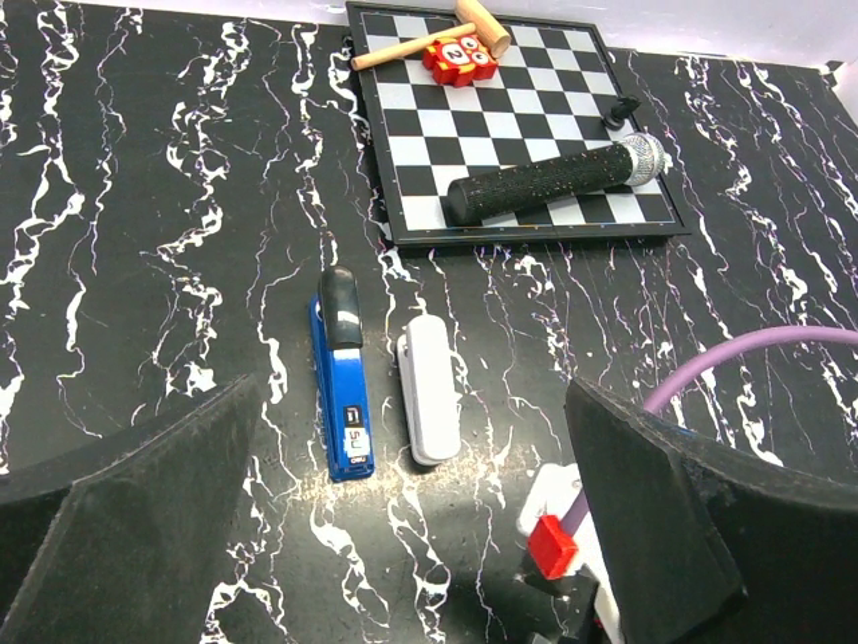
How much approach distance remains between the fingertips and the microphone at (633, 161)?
Around 36.1 cm forward.
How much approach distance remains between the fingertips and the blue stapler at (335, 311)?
Around 16.8 cm forward.
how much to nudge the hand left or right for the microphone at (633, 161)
Close to 20.6 cm to the right.
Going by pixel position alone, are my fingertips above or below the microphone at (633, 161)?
In the 2D image, the fingertips are below the microphone at (633, 161).
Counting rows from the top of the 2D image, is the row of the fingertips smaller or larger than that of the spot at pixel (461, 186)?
The row number is larger for the fingertips.
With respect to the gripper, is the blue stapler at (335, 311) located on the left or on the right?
Should be left.
